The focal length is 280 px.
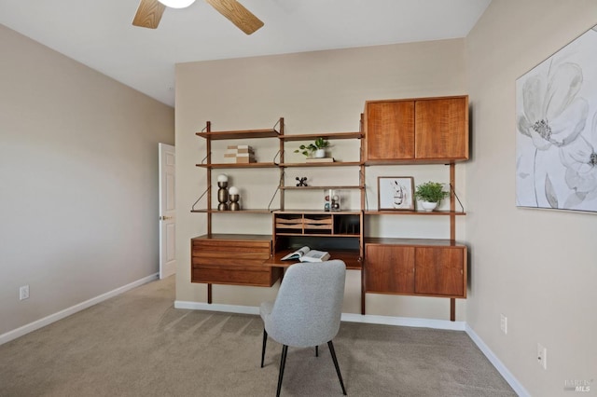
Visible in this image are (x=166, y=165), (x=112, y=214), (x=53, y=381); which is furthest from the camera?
(x=166, y=165)

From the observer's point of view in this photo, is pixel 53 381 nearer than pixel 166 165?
Yes

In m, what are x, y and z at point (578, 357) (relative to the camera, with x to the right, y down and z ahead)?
(1.33, 0.75, 1.33)

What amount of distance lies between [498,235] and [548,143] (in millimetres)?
802

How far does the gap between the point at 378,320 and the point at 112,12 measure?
3594mm

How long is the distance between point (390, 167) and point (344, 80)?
1.00 metres

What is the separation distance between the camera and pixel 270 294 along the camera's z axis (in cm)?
303

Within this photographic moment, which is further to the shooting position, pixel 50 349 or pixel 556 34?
pixel 50 349

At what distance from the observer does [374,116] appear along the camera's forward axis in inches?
95.3

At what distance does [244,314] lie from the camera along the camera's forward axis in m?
3.03

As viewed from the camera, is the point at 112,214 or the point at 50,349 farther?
the point at 112,214

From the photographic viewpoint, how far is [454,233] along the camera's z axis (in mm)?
2660

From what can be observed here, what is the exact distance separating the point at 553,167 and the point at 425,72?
1.65 meters

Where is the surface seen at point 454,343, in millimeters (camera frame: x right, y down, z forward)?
(1335, 1240, 2410)

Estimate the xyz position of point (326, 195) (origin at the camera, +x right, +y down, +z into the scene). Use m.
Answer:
(0.29, -0.03, 2.87)

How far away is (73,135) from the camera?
10.0 feet

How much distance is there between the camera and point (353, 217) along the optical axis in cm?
279

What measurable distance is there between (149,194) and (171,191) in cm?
29

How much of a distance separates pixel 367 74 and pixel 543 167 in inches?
70.8

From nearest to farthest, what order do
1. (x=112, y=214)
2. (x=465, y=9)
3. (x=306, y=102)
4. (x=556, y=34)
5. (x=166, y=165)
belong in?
(x=556, y=34)
(x=465, y=9)
(x=306, y=102)
(x=112, y=214)
(x=166, y=165)

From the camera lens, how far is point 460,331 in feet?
8.62

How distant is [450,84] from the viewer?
8.79 ft

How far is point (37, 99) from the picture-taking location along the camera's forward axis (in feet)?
8.86
